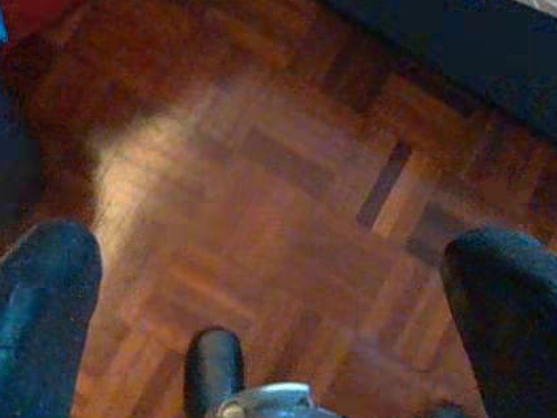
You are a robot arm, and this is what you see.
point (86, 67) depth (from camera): 648 millimeters
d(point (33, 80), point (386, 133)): 445 millimeters
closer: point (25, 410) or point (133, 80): point (25, 410)
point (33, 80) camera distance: 636 millimeters
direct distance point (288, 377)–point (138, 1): 499 millimeters
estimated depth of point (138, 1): 665 millimeters
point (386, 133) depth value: 709 millimeters
